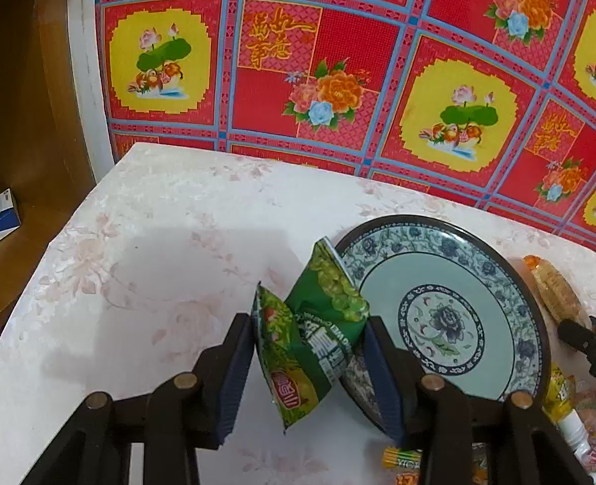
- depth of the surface at <168, 416>: 6.1 cm
- depth of the surface at <506, 164>: 26.5 cm
- depth of the surface at <270, 19>: 20.4 cm
- depth of the surface at <226, 113>: 27.3 cm
- depth of the surface at <545, 110>: 21.1 cm
- depth of the surface at <478, 106>: 23.0 cm
- camera-to-surface at <414, 238> distance: 22.2 cm
- est. distance the surface at <506, 164> to the surface at <545, 110>: 7.6 cm
